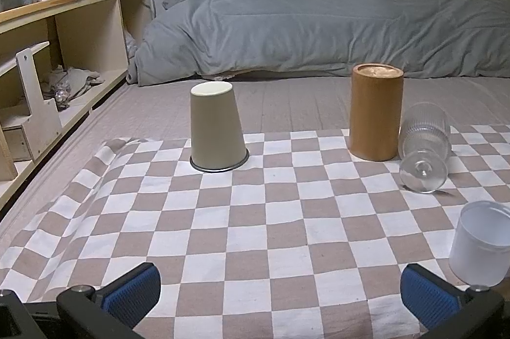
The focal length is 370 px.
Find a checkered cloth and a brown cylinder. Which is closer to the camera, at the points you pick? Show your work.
Checkered cloth: at (282, 255), depth ≈ 34.7 cm
Brown cylinder: at (377, 84), depth ≈ 43.8 cm
Comparison: 34.7 < 43.8
Answer: checkered cloth
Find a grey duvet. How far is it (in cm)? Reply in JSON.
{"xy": [304, 18], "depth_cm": 105.2}
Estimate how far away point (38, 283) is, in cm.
34.6
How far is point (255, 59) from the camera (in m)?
1.031
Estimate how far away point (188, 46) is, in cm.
100.8
